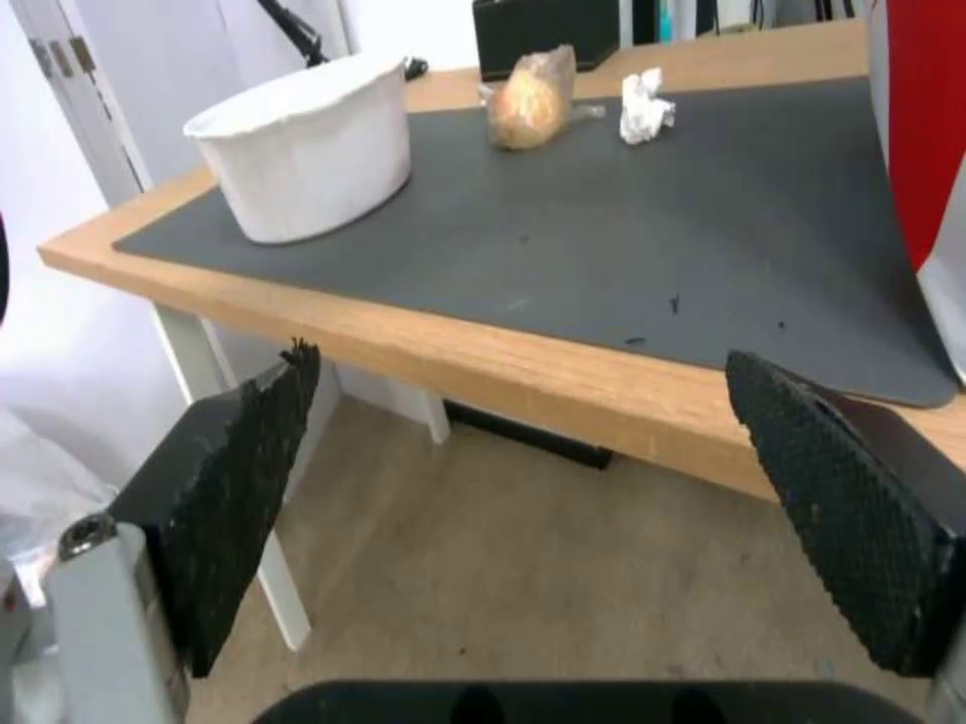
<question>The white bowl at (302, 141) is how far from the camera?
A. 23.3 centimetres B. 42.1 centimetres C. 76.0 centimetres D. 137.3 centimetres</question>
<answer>B</answer>
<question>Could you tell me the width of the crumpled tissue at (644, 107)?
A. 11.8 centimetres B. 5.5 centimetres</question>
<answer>B</answer>
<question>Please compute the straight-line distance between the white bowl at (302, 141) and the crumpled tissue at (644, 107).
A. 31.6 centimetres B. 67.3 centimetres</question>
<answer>A</answer>
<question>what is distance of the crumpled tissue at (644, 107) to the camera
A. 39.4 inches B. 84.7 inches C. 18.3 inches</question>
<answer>C</answer>
